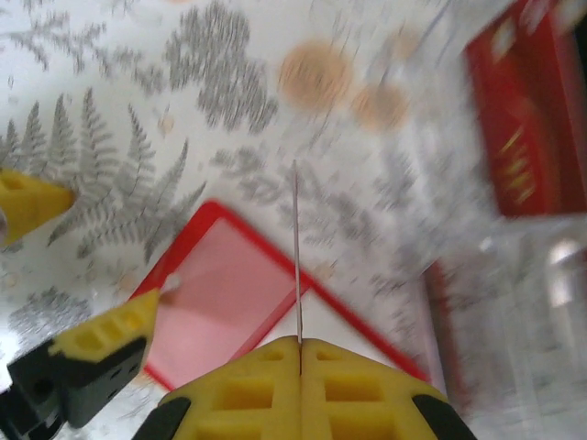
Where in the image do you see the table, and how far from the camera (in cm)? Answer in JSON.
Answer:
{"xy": [110, 101], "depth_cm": 22.0}

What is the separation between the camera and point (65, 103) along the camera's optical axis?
0.734 ft

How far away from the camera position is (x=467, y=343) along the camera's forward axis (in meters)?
0.196

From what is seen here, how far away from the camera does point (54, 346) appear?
14.2 centimetres

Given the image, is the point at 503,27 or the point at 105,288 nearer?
the point at 503,27

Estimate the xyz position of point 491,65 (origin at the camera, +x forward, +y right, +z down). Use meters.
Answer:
(0.154, 0.085, -0.067)

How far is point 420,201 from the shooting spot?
199mm

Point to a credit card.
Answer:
[296, 229]

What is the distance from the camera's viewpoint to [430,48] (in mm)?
198

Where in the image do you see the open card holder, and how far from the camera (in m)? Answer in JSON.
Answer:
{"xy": [229, 293], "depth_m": 0.208}

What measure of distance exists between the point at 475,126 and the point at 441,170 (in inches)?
1.20

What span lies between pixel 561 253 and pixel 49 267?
0.301 m

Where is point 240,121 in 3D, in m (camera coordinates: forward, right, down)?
(0.211, -0.033, -0.058)

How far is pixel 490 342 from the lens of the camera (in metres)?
0.194

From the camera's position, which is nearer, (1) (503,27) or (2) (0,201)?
(1) (503,27)

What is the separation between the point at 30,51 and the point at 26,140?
0.057m

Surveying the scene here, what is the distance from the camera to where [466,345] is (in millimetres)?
196

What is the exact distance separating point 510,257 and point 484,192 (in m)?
0.038

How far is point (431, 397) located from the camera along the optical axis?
6.2cm
